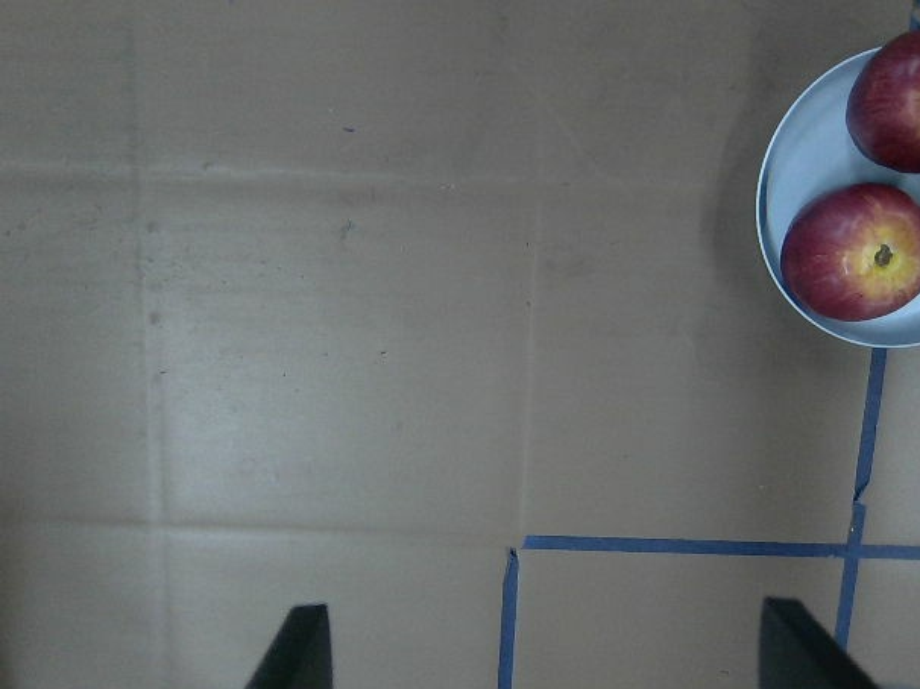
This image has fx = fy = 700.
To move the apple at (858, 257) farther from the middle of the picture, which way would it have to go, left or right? right
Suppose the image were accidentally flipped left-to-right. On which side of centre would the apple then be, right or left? left
